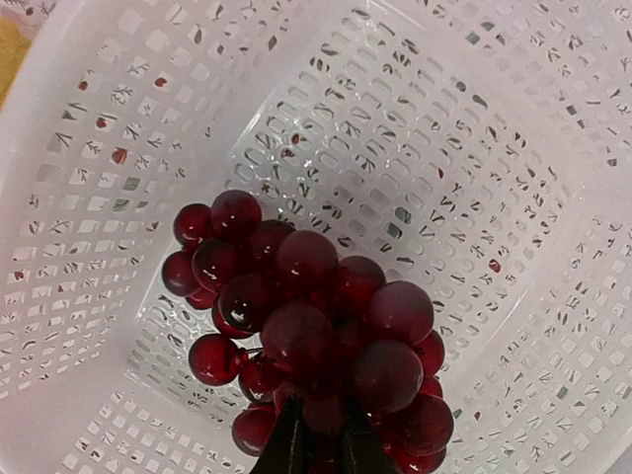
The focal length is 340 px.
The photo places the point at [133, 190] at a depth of 13.6 cm.
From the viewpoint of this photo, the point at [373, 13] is 15.1 cm away.
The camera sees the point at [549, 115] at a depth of 14.8 cm.
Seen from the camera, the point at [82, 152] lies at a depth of 9.7 cm.
